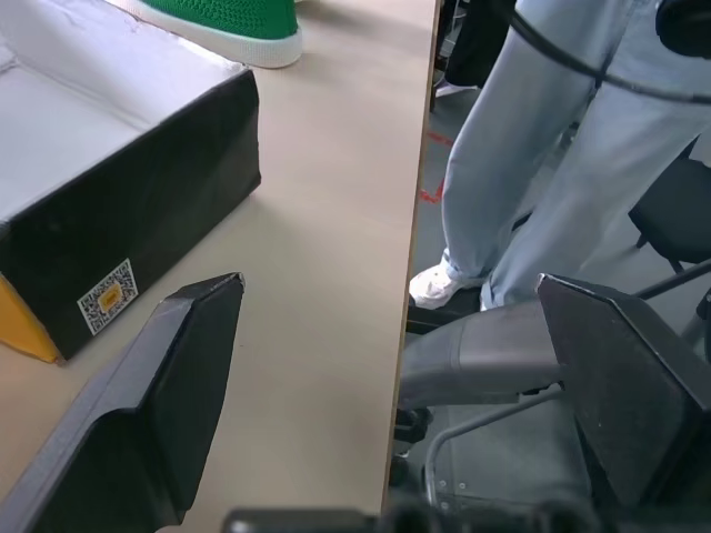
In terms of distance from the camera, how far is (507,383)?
0.480 meters

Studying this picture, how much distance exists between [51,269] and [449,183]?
0.821 meters

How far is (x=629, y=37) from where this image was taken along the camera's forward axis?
1.822 feet

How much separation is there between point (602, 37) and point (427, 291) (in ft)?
1.954

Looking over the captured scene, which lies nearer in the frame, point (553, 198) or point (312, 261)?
point (312, 261)

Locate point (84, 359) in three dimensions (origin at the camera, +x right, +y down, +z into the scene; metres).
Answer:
(-0.096, 0.032, 0.154)

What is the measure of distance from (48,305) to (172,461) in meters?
0.099

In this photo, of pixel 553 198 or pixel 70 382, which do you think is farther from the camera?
pixel 553 198

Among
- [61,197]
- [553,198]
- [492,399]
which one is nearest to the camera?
[61,197]

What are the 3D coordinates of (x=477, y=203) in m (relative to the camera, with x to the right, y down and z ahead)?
(0.242, -0.131, 0.869)

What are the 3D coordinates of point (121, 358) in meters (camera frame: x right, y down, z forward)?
(-0.036, 0.014, 0.066)

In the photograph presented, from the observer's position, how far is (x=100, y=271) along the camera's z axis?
14.9cm

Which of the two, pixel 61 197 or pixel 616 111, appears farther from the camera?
pixel 616 111

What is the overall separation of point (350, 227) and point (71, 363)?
13.1 cm

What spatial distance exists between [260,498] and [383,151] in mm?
200

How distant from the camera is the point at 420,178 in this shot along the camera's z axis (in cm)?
26.2

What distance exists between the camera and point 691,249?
83.8 cm

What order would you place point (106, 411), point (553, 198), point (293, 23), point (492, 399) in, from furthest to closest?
point (553, 198)
point (492, 399)
point (293, 23)
point (106, 411)

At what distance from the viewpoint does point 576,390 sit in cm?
8.9

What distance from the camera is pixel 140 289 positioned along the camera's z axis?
173 mm

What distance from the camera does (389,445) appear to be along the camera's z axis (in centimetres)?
15.9

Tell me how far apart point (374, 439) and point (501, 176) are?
2.448 feet

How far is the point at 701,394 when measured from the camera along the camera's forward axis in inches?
2.37
